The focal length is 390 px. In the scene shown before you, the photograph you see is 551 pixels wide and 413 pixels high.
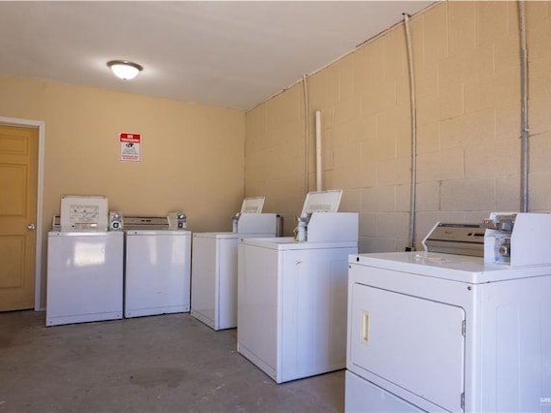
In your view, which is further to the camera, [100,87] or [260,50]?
[100,87]

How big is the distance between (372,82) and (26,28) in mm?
2870

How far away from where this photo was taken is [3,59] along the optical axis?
3.91 metres

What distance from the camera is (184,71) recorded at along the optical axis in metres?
4.13

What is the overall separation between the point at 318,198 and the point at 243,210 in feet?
4.73

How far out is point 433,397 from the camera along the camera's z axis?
1616 mm

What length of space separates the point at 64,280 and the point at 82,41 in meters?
2.28

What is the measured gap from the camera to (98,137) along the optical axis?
474 cm

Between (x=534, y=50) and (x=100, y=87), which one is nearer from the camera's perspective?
(x=534, y=50)

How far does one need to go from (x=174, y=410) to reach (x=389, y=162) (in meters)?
2.30

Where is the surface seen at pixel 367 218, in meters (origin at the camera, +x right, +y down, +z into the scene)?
(0.78, 0.10, 3.33)

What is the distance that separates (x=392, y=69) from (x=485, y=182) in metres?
1.25

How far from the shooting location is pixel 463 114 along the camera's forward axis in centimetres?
254

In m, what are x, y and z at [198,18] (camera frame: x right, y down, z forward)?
(-0.59, -1.44, 3.04)

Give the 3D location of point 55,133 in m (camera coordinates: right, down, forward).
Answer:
(-2.50, -0.84, 4.55)

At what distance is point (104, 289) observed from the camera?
412 cm

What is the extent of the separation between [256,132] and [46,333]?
10.8 ft

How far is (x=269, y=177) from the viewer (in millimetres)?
4945

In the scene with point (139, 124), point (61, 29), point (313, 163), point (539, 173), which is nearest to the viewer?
point (539, 173)

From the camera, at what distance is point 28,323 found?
406cm

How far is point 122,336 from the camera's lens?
3616mm

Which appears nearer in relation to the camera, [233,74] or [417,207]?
[417,207]

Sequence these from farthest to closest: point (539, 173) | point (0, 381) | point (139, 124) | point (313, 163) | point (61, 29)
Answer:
point (139, 124)
point (313, 163)
point (61, 29)
point (0, 381)
point (539, 173)
